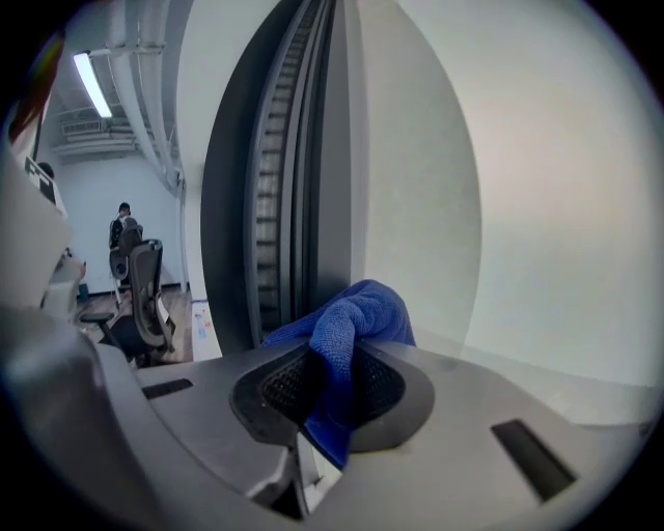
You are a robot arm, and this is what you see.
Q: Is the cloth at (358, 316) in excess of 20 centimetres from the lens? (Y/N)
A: N
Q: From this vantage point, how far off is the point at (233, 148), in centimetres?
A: It's 8.4 centimetres away.
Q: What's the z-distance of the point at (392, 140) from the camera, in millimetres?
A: Roughly 100 millimetres.
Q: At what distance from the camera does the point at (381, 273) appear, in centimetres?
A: Its depth is about 12.1 centimetres.
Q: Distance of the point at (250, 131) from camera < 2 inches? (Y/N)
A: N
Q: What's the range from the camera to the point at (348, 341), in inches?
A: Roughly 3.2 inches.
